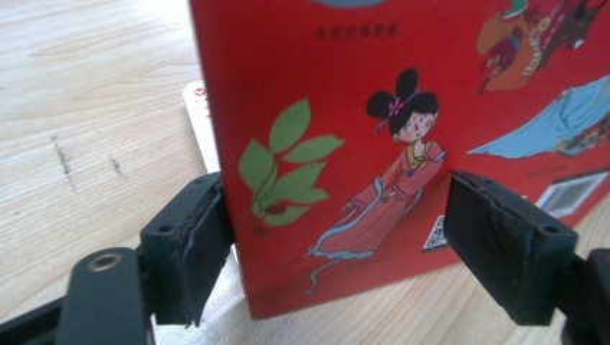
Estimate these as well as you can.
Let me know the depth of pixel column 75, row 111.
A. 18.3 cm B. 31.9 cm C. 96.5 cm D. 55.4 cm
A. 18.3 cm
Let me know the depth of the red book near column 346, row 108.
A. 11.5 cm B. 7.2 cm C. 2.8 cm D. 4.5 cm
B. 7.2 cm
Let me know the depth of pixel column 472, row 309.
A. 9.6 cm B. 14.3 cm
B. 14.3 cm
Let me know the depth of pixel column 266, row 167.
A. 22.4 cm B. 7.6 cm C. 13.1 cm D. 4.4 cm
B. 7.6 cm
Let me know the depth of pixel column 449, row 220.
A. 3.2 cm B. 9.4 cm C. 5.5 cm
B. 9.4 cm
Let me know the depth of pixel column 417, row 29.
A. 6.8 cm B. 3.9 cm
A. 6.8 cm
